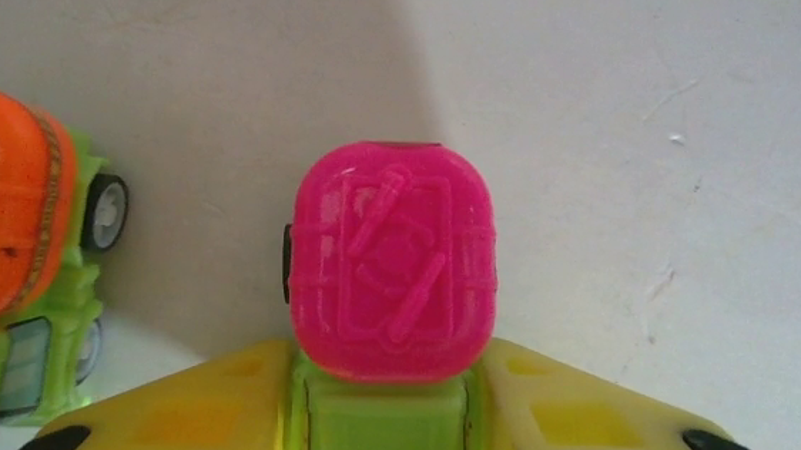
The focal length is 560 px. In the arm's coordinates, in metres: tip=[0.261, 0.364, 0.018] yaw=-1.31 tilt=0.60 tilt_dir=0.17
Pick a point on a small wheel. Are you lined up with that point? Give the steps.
Small wheel: at (110, 198)
Where the gripper would land if it went straight down: (385, 369)
Offset right in the picture ≈ -0.045 m
Offset up in the picture ≈ 0.028 m
Picture right, in the arm's axes = (cos(yaw), sin(yaw)) = (cos(-1.31), sin(-1.31)) = (0.258, -0.966)
Picture up, in the arm's axes = (-sin(yaw), cos(yaw)) = (0.966, 0.258)
Move = offset right × picture right + offset up × picture up = -0.045 × (0.258, -0.966) + 0.028 × (0.966, 0.258) = (0.015, 0.051) m
Goal = tip + move = (0.261, 0.364) + (0.015, 0.051) = (0.276, 0.415) m
Distance to move = √(0.015² + 0.051²) = 0.053 m
Lined up (within 0.02 m)? 0.053 ≥ 0.02, so no
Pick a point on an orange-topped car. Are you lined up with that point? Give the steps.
Orange-topped car: at (20, 201)
Where the gripper would land if it went straight down: (385, 369)
Offset right in the picture ≈ -0.045 m
Offset up in the picture ≈ 0.025 m
Picture right, in the arm's axes = (cos(yaw), sin(yaw)) = (cos(-1.31), sin(-1.31)) = (0.258, -0.966)
Picture up, in the arm's axes = (-sin(yaw), cos(yaw)) = (0.966, 0.258)
Move = offset right × picture right + offset up × picture up = -0.045 × (0.258, -0.966) + 0.025 × (0.966, 0.258) = (0.013, 0.050) m
Goal = tip + move = (0.261, 0.364) + (0.013, 0.050) = (0.274, 0.414) m
Distance to move = √(0.013² + 0.050²) = 0.052 m
Lined up (within 0.02 m)? 0.052 ≥ 0.02, so no
